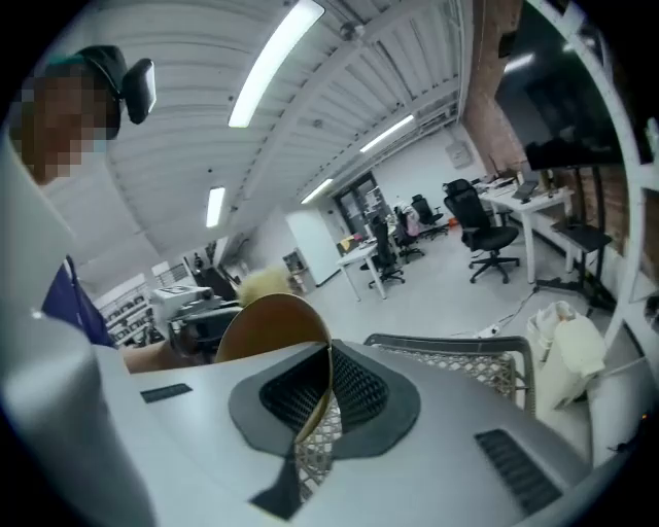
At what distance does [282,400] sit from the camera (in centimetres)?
6.9

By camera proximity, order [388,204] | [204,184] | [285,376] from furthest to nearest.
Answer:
[388,204]
[204,184]
[285,376]

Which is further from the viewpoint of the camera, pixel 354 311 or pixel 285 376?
pixel 354 311

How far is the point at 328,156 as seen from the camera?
3.091 meters

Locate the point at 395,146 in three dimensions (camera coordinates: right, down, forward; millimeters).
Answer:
(1729, -3134, 3377)

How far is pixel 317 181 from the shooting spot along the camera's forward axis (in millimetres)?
3816

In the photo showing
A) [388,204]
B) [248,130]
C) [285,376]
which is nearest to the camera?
[285,376]

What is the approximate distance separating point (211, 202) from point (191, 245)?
226.8cm

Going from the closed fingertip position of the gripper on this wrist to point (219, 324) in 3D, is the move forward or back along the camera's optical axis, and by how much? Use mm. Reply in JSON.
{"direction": "forward", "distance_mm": 43}

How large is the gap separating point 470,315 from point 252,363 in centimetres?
170.5

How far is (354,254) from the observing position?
2366mm

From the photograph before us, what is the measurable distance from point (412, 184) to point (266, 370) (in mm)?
4985

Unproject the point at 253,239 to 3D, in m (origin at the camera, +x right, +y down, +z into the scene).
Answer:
(-2.792, -0.907, 5.260)

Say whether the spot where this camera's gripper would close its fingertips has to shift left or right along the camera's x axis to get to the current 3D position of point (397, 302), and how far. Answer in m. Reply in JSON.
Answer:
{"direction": "right", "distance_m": 0.903}

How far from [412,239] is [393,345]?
2.750 m

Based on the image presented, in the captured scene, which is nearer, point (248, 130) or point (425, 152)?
point (248, 130)

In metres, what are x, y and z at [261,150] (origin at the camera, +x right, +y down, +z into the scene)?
(-1.034, -1.685, 1.888)

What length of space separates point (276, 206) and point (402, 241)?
3.423m

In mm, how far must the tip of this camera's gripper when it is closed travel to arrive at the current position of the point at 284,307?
40

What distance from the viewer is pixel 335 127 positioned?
2.143 m

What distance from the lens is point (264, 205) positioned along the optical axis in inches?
150.46

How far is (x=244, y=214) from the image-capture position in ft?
12.075

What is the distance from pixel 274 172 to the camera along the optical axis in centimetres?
268.1

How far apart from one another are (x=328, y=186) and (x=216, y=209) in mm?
3634

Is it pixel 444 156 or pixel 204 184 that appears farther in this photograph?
pixel 444 156

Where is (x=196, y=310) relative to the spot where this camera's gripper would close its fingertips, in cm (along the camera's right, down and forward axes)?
(-17.8, 1.0, 6.3)

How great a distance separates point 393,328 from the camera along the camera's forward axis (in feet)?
5.038
